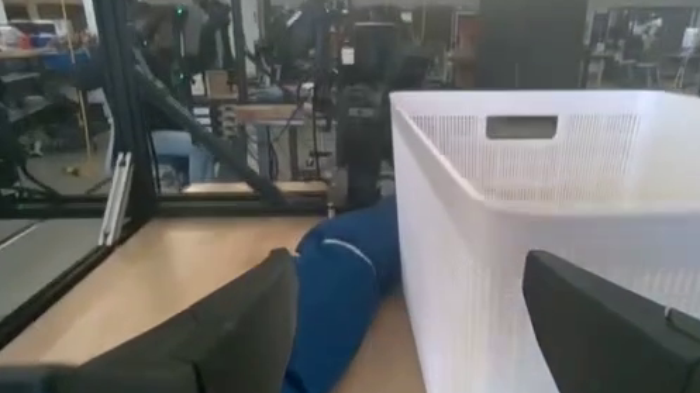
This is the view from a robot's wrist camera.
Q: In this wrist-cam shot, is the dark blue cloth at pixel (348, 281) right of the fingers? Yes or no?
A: no
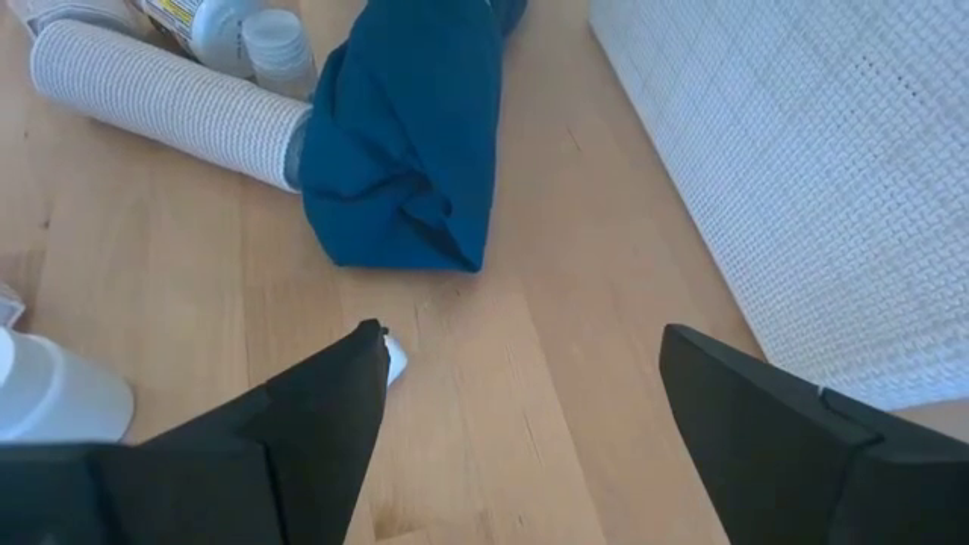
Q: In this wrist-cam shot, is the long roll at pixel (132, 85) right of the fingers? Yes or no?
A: no
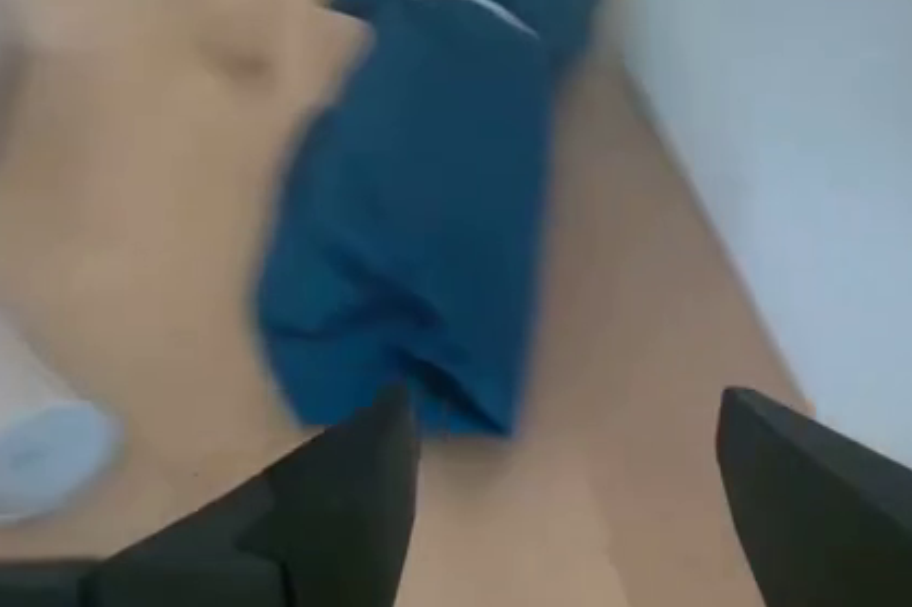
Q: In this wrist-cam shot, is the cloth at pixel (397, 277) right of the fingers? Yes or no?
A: no
